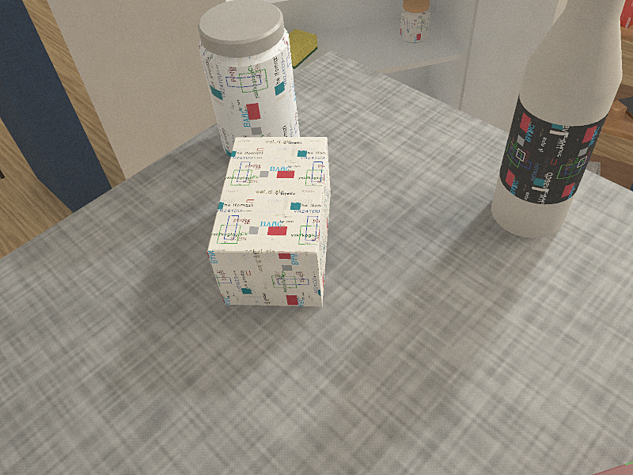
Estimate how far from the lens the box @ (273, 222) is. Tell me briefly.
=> 39.9cm.
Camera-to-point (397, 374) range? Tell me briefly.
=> 39.0cm.
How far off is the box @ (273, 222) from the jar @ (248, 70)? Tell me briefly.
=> Straight line: 13.7cm.
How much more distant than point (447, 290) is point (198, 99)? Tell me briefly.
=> Point (198, 99) is farther by 59.7cm.
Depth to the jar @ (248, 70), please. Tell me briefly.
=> The depth is 45.3cm.
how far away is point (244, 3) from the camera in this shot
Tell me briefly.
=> Somewhere near 47.5cm.
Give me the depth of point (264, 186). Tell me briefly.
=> It's roughly 42.4cm from the lens.
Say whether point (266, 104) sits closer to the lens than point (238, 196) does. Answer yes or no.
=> No.
